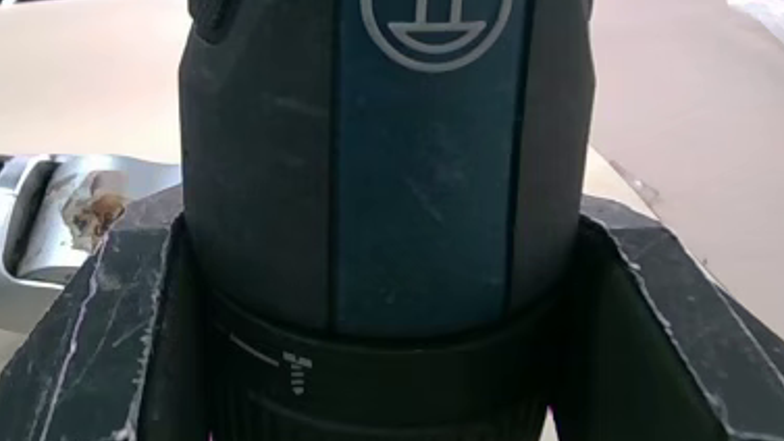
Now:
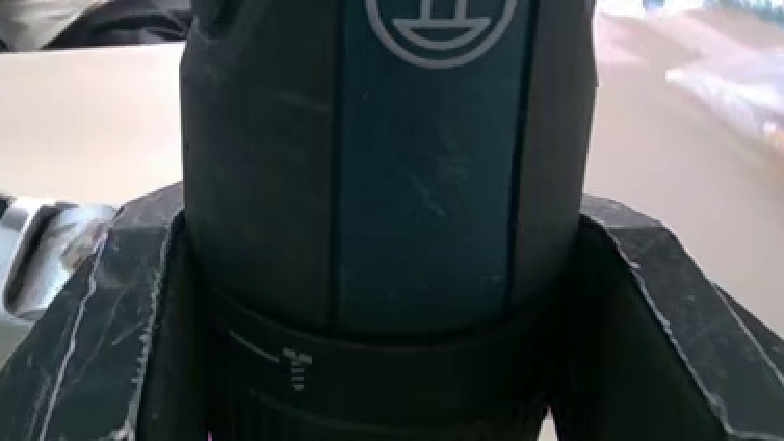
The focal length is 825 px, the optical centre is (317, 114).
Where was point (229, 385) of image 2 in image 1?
on the gripper
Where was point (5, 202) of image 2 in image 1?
moved
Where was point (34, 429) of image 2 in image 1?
on the gripper
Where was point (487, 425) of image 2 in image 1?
on the gripper
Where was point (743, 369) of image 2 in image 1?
on the gripper
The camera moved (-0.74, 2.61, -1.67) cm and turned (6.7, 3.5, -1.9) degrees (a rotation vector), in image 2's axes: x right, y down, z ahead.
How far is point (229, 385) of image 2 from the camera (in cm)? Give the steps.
Match in image 1: it moves with the camera, so can't triangulate
Depth ≈ 7.9 cm
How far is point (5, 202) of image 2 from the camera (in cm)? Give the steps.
Match in image 1: it moved, so can't triangulate
Depth ≈ 27.5 cm
